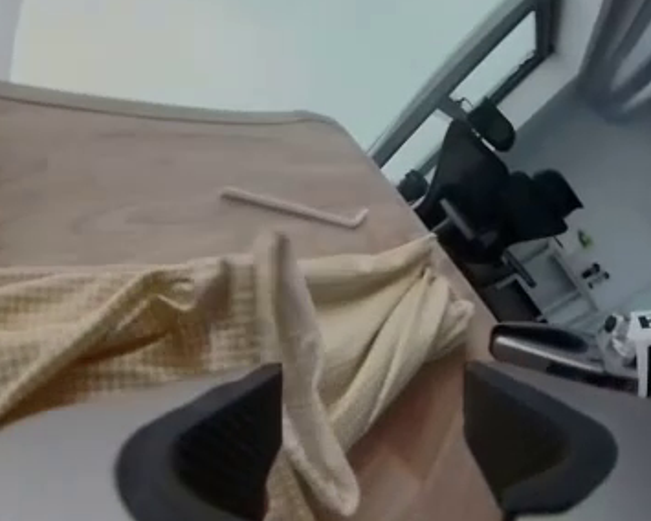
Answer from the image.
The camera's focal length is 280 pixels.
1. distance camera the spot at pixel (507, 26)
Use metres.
0.879
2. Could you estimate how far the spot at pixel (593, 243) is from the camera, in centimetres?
208.3
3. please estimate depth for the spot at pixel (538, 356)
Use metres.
0.186
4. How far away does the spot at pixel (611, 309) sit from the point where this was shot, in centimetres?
204.2
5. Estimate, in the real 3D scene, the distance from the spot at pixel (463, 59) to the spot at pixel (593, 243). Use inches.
99.5
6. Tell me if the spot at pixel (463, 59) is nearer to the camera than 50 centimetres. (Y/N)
N
